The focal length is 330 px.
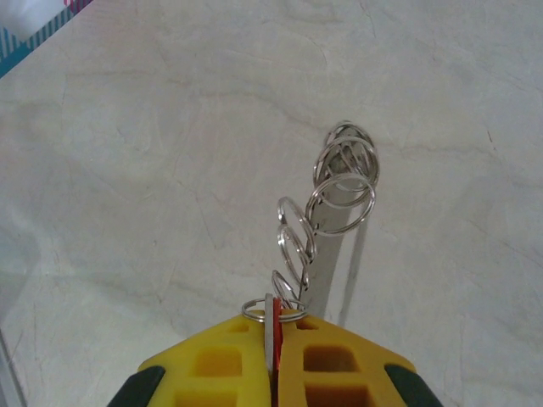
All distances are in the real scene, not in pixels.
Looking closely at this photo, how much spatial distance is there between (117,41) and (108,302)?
12.96 inches

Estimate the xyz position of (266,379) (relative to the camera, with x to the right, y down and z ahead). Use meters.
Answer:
(0.000, 0.032, 0.061)

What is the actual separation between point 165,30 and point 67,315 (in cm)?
34.3

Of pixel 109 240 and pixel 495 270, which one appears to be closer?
pixel 495 270

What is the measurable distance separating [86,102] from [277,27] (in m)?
0.246

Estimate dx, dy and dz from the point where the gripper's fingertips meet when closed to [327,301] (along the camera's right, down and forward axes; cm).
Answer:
(4.5, 4.0, 16.5)

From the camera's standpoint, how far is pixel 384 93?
0.999ft

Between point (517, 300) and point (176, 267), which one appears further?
point (176, 267)

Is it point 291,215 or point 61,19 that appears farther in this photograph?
point 61,19

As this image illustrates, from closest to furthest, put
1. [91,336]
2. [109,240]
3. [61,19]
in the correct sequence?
[91,336] < [109,240] < [61,19]

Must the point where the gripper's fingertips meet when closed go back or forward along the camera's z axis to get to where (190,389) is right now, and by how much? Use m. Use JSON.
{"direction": "back", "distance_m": 0.034}

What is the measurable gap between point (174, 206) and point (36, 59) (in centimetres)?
34.1

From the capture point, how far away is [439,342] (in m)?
0.230

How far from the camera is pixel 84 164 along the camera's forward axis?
1.219 feet

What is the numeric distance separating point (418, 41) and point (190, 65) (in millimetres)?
241

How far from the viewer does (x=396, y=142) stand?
0.938 feet

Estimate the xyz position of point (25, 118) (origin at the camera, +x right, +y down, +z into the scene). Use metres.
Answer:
(-0.314, -0.112, 0.427)

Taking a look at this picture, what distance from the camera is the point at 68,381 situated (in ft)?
0.953

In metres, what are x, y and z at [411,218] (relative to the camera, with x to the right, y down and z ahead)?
(0.114, 0.011, 0.262)

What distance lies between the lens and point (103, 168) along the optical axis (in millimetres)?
362

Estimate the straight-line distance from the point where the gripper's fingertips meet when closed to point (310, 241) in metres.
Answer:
0.184

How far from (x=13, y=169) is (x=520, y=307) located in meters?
0.524

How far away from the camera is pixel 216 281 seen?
11.26 inches

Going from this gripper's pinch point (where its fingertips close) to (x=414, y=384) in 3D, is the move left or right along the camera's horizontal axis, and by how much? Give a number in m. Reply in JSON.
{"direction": "right", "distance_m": 0.024}

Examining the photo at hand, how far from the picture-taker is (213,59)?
373mm

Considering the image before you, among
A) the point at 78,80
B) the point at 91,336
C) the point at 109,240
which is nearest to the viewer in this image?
the point at 91,336

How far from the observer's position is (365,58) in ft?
1.057
